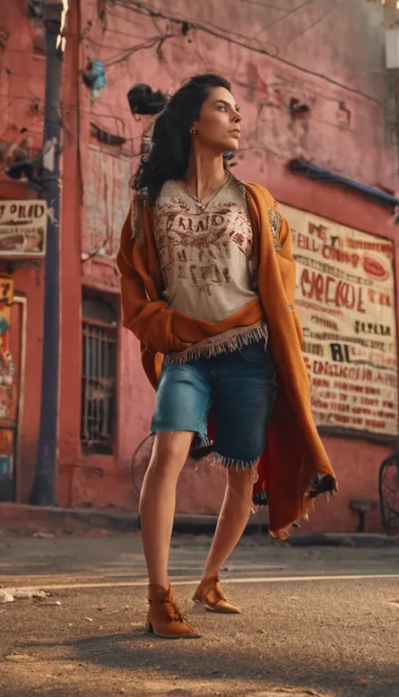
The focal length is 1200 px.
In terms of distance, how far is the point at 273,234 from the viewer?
413 centimetres

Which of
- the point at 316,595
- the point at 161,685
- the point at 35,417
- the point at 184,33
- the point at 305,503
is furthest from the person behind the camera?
the point at 184,33

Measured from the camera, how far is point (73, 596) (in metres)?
5.00

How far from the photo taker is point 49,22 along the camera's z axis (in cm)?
1233

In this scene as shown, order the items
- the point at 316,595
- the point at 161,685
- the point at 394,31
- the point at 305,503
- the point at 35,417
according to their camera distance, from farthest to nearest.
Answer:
the point at 394,31, the point at 35,417, the point at 316,595, the point at 305,503, the point at 161,685

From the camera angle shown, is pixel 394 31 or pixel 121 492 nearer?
pixel 121 492

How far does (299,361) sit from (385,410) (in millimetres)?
12232

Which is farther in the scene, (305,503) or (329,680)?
(305,503)

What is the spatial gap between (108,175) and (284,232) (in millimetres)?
8678

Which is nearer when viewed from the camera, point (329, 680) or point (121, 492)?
point (329, 680)

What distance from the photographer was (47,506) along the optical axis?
11.3 m

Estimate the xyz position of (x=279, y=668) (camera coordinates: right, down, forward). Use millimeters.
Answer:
(204, 821, 3081)

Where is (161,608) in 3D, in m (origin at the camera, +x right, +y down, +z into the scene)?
(-0.12, 0.80, 3.69)

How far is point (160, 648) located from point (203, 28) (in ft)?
38.1

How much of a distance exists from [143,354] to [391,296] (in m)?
12.4

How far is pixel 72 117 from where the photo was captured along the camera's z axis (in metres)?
12.4

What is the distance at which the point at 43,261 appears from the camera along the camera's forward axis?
1196 centimetres

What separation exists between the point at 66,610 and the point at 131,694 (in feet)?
5.96

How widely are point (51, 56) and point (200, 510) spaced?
5.00m

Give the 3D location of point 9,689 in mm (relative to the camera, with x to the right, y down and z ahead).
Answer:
(-438, 786, 2769)

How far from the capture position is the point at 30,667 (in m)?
3.09

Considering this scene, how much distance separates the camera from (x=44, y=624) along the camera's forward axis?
4039mm

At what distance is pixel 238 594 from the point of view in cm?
503
